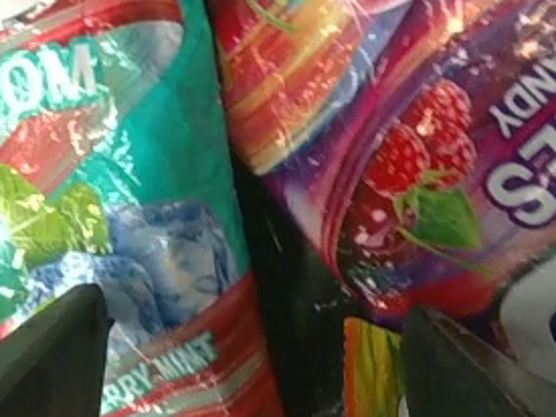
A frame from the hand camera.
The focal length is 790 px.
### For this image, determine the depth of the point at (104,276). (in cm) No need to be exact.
The camera is 14 cm from the point at (104,276).

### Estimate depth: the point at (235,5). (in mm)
It's about 146 mm away.

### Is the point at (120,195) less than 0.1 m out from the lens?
no

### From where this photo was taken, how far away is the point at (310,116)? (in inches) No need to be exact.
Looks like 6 in.

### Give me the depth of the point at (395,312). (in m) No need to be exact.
That's 0.14 m.

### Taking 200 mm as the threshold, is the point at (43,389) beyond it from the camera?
no

